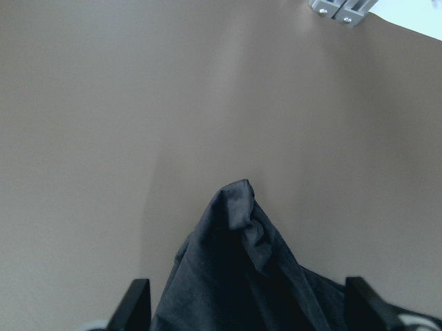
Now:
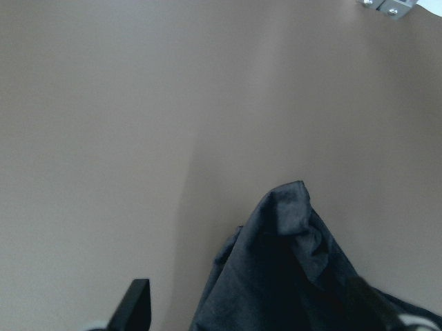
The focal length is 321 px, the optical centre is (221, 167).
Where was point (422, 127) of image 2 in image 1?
[374, 128]
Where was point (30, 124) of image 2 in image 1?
out of view
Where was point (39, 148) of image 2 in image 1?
[8, 155]
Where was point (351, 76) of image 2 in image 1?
[308, 82]
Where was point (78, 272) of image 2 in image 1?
[46, 270]
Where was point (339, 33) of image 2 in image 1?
[297, 41]
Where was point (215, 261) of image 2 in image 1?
[177, 257]
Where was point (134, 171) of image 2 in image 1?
[100, 175]
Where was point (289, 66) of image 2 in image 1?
[250, 73]
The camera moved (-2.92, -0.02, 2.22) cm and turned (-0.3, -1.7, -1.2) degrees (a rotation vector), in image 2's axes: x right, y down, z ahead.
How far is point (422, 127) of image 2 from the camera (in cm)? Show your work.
In image 1: (374, 128)
Lens distortion: small
Without the rotation = (374, 128) rotated by (0.3, 1.7, 1.2) degrees = (387, 129)
Parallax in x = 387 - 422 = -35 px
Pixels from centre = 387 - 221 = 166 px
Depth = (focal length * move right - pixels from centre * move ahead) / parallax = (321 * (-2.92) - 166 * 2.22) / (-35) = (-937.32 - 368.52) / (-35) = -1305.84 / (-35) = 37.3 cm
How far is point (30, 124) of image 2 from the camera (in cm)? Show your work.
In image 1: out of view, so can't triangulate
Depth ≈ 29.6 cm
